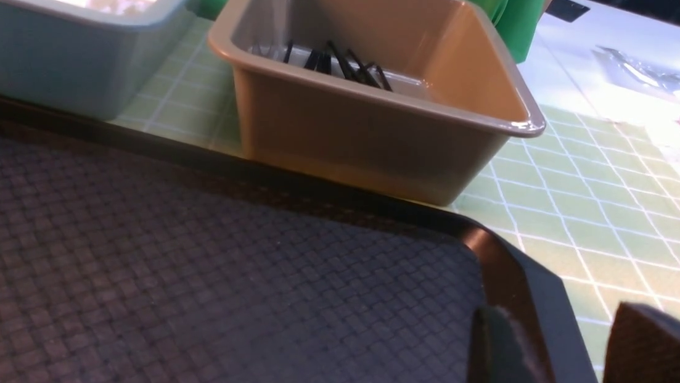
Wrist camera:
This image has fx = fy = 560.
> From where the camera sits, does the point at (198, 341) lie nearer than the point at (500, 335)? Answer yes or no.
No
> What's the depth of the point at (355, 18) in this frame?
522 mm
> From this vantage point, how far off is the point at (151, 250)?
285 mm
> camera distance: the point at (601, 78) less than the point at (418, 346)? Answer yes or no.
No
